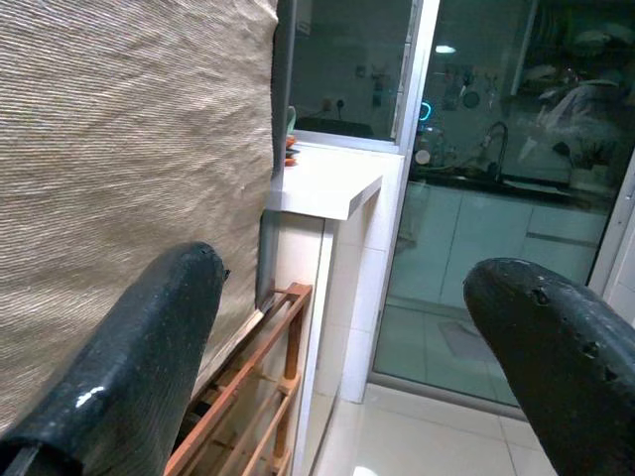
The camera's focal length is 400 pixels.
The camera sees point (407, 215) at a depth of 126.6 centimetres.
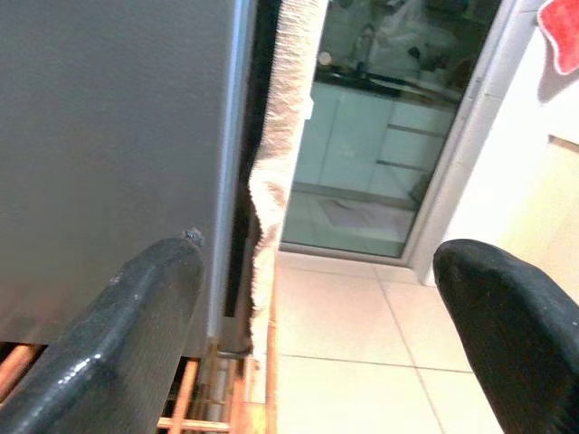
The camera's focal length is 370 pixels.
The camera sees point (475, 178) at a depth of 115.7 centimetres.
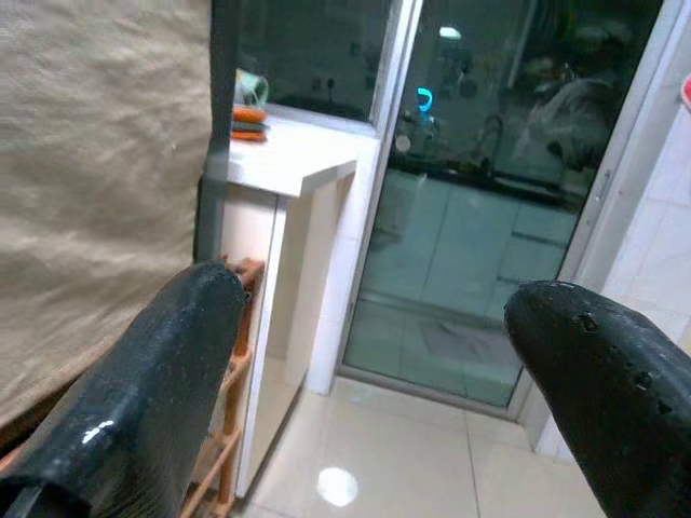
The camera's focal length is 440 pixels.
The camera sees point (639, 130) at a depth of 97.8 centimetres.
